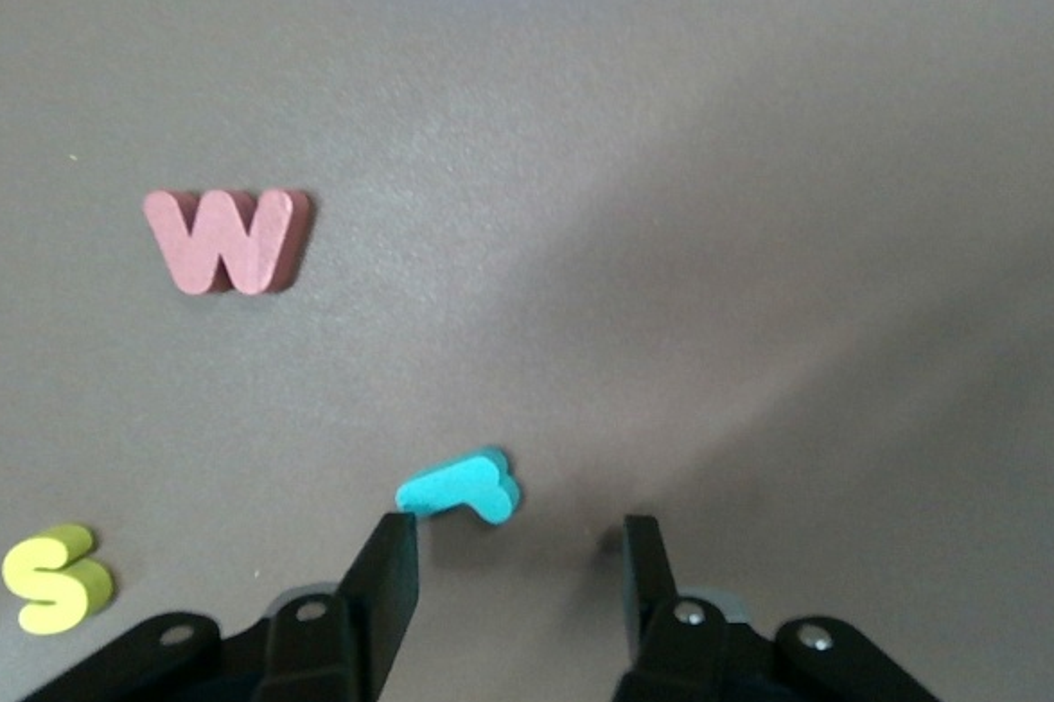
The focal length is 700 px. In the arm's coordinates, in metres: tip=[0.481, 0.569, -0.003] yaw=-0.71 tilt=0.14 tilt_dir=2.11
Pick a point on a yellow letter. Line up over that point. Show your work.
Yellow letter: at (69, 586)
Spot straight below the gripper: (526, 549)
Offset right in the image ≈ -0.116 m
Offset up in the image ≈ -0.011 m
Image right, in the arm's axes = (cos(yaw), sin(yaw)) = (cos(-0.71), sin(-0.71)) = (0.758, -0.652)
Image up, in the arm's axes = (-sin(yaw), cos(yaw)) = (0.652, 0.758)
Move = offset right · image right + offset up · image up = -0.116 · (0.758, -0.652) + (-0.011) · (0.652, 0.758) = (-0.095, 0.067) m
Goal = tip + move = (0.481, 0.569) + (-0.095, 0.067) = (0.386, 0.636) m
Length of the move = √((-0.095)² + 0.067²) = 0.116 m
Lined up to begin with (within 0.02 m)? 0.116 ≥ 0.02, so no
